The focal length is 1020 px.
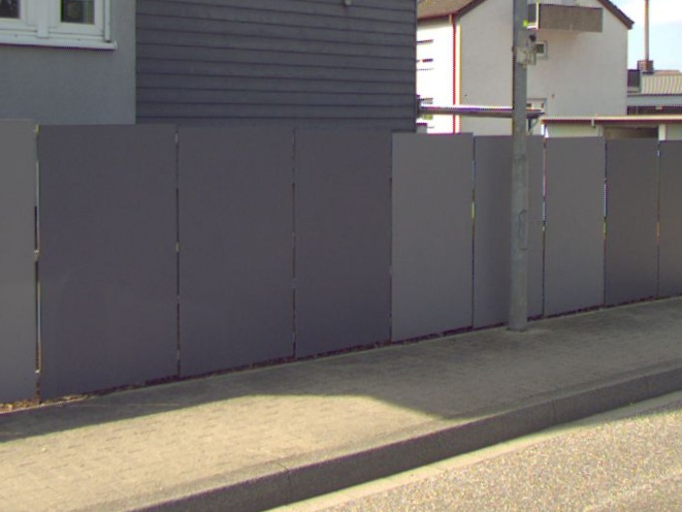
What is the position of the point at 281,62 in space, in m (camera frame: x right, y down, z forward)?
(-0.61, -1.87, 10.14)

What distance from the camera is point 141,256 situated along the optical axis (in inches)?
226

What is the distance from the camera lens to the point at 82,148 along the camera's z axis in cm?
539

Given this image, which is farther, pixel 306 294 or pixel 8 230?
pixel 306 294

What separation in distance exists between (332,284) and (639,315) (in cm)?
309

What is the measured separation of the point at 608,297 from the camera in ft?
29.9

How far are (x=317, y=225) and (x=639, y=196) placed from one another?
3927 mm

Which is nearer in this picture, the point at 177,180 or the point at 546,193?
the point at 177,180

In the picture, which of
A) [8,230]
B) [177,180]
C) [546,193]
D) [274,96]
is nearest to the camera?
[8,230]

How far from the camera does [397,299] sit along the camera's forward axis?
7204mm

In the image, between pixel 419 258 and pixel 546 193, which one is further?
pixel 546 193

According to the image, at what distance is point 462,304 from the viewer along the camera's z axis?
25.3ft

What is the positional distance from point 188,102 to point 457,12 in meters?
39.5

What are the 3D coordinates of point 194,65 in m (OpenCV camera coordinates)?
(-1.38, -1.72, 9.45)

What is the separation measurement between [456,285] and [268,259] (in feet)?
6.00

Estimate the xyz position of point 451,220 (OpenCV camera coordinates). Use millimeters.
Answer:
(798, -257, 7574)

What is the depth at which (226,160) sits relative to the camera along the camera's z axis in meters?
6.08

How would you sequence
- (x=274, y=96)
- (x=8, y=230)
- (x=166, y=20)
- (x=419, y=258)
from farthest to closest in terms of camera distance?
(x=274, y=96)
(x=166, y=20)
(x=419, y=258)
(x=8, y=230)

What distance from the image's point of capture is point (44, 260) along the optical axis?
532cm

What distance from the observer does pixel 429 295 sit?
743cm

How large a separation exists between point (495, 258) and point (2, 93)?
3.84 meters

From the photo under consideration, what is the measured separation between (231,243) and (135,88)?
3.42m

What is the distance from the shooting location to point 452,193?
755cm
